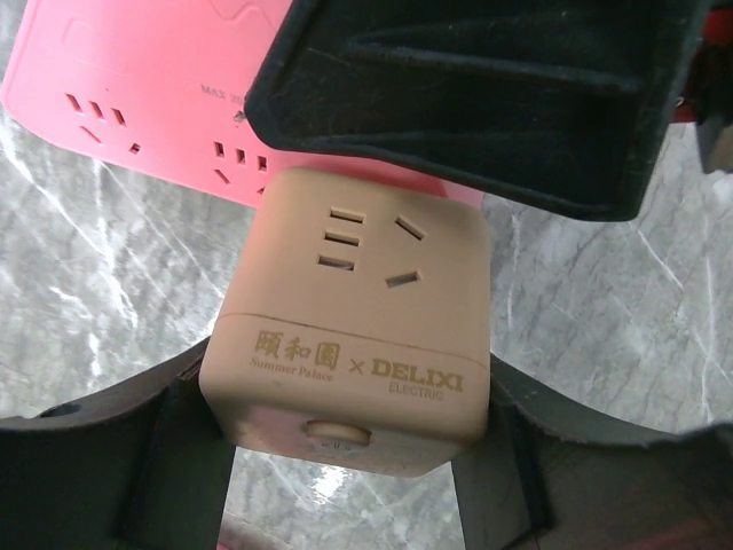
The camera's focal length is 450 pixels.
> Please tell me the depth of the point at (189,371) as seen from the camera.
3.8 inches
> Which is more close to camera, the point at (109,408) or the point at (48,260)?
The point at (109,408)
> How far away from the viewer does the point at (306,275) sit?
3.9 inches
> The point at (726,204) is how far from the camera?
6.9 inches
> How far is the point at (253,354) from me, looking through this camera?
3.5 inches
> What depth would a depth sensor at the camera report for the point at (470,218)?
4.4 inches
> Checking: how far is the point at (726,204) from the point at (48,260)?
10.7 inches
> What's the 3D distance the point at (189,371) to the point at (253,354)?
0.7 inches
